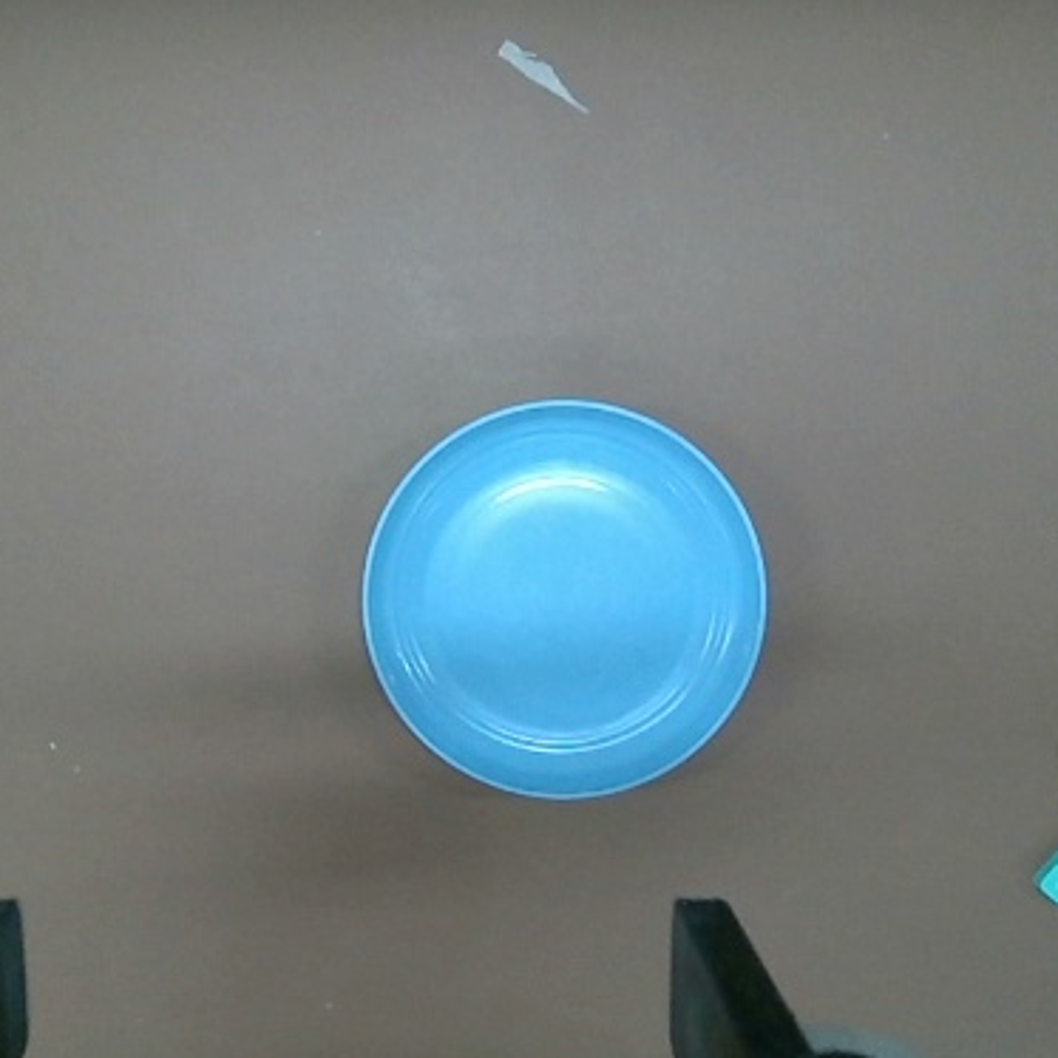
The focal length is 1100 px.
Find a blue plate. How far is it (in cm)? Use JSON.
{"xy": [565, 565], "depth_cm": 55.7}
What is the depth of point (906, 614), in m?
0.559
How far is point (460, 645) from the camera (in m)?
0.561
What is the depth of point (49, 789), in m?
0.586
